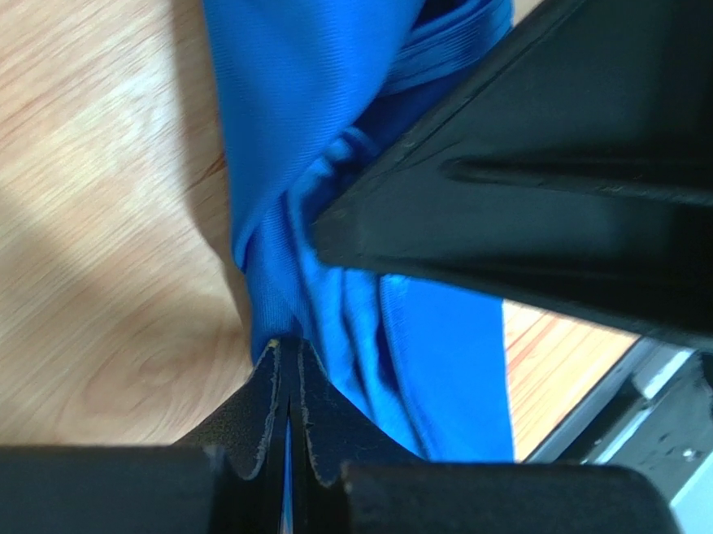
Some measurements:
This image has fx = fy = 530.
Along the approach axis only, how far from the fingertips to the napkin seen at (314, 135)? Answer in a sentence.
Depth-wise, along the approach, the napkin seen at (314, 135) lies in front of the fingers by 0.4 inches.
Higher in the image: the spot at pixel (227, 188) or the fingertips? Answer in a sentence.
In the image, the spot at pixel (227, 188) appears higher than the fingertips.
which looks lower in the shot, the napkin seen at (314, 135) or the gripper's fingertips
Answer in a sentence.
The gripper's fingertips are lower in the shot.
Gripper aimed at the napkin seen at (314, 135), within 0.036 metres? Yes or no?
no
